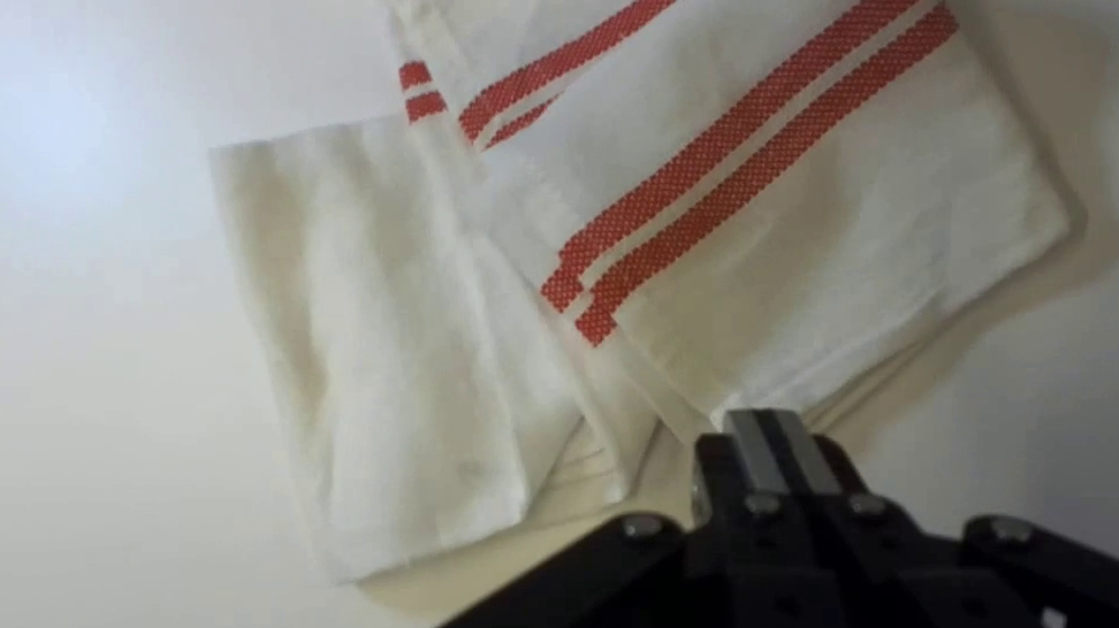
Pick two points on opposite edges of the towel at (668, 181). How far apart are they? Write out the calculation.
Physical size: about 24.5 cm
Edges: (251, 301), (995, 89)
Apparent size = sqrt((995 - 251)^2 + (301 - 89)^2) = 774 px
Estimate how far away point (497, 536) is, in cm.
28.2
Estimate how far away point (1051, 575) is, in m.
0.113
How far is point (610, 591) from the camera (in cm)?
10.7
